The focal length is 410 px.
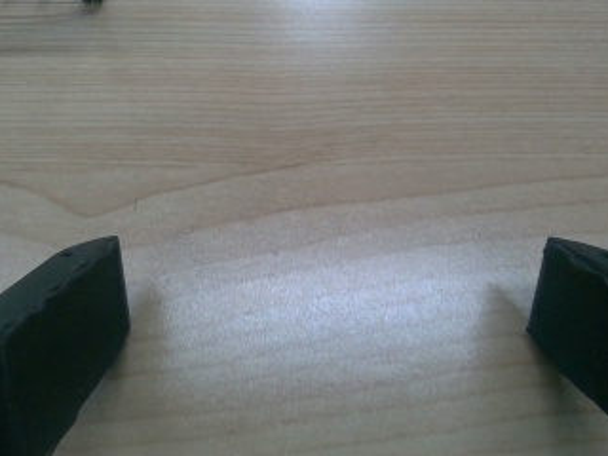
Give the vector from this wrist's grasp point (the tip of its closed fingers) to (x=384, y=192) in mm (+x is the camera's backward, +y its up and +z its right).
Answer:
(-6, 16, 17)

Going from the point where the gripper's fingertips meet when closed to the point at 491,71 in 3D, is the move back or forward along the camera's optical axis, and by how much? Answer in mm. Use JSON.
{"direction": "forward", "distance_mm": 30}

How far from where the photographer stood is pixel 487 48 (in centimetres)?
14.7

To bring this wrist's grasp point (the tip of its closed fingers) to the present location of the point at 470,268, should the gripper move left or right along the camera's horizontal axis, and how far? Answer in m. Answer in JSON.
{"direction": "right", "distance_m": 0.038}

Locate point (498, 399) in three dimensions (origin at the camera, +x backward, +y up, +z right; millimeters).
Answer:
(-95, -39, 44)

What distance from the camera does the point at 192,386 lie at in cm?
9.3

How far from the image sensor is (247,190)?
0.12 metres

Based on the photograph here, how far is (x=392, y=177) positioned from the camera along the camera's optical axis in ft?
0.40

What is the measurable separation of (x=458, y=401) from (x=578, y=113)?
0.334ft

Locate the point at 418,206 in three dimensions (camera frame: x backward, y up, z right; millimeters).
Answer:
(-117, 6, 32)

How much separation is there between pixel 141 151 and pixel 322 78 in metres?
0.06

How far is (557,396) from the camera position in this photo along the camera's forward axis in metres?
0.10

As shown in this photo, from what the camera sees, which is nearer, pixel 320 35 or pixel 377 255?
pixel 377 255

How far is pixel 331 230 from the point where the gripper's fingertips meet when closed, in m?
0.006

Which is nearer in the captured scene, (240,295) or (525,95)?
(240,295)

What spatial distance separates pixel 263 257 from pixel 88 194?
53mm

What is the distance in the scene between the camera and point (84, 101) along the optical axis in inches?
5.09

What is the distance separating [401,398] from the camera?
3.72 inches

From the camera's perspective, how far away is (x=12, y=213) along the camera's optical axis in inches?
4.36

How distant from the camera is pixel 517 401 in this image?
95 millimetres

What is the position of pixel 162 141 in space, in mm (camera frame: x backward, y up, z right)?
(-124, 26, -43)

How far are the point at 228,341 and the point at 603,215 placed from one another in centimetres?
10.8

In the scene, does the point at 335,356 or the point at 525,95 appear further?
the point at 525,95

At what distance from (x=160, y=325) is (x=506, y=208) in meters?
0.10

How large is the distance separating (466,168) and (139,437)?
111mm
